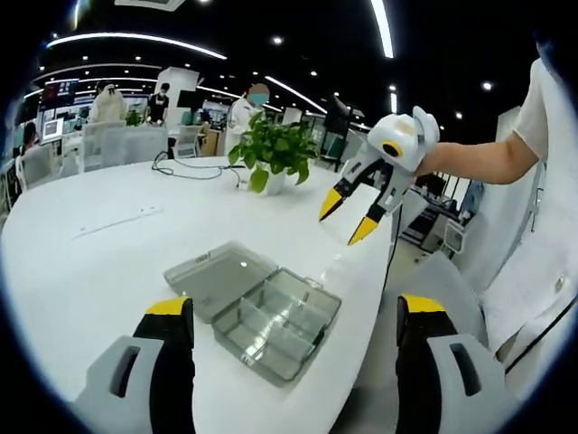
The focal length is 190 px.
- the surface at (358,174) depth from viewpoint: 0.25 metres
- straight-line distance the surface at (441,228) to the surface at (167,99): 5.35 metres
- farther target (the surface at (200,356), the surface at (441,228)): The surface at (441,228)
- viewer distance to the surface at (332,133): 1.88 metres
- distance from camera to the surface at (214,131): 4.02 metres
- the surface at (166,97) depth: 2.59 metres
